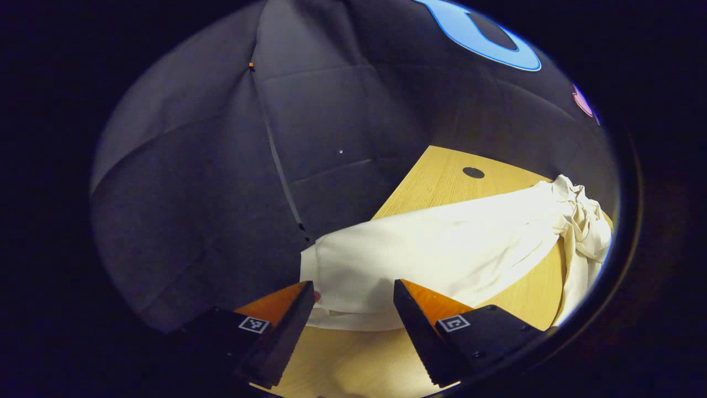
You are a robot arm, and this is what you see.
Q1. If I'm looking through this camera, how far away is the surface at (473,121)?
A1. 33.4 cm

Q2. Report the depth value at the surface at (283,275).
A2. 59.5 cm

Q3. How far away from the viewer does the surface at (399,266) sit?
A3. 17.9 cm

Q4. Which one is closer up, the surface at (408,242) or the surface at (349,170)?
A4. the surface at (408,242)

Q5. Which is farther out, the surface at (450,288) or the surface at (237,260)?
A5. the surface at (237,260)

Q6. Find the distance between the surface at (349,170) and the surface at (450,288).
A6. 47.4 cm

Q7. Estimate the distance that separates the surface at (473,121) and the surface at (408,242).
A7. 41.1 cm

